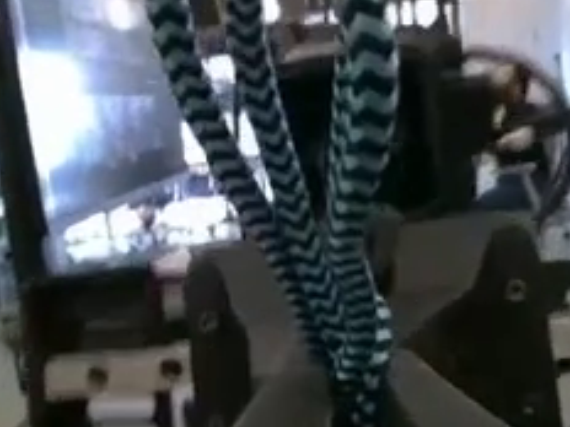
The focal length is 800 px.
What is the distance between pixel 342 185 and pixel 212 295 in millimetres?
101

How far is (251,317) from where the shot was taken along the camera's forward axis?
0.172 meters

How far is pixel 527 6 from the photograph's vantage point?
17.424 ft

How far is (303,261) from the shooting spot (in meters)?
0.093

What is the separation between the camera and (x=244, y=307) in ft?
0.573

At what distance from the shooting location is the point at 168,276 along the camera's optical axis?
0.204 meters

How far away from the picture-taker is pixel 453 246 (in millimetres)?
176

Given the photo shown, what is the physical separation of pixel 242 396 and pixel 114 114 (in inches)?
43.73

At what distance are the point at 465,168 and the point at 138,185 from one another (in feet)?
3.858

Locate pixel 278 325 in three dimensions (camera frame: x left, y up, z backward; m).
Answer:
(0.001, -0.024, -0.169)

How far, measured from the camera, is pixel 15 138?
37.19 inches

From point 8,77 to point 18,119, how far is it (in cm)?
4.9

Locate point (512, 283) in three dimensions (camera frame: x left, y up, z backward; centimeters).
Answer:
(-4.9, -1.5, -17.2)

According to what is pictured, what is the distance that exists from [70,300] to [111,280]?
0.041ft

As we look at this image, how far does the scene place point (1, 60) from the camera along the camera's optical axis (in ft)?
3.011

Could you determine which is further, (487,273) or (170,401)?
(170,401)

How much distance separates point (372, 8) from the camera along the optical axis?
0.261 feet

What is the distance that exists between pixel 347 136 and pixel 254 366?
0.290 feet

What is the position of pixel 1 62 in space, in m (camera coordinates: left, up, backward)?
(0.328, 0.174, -0.918)
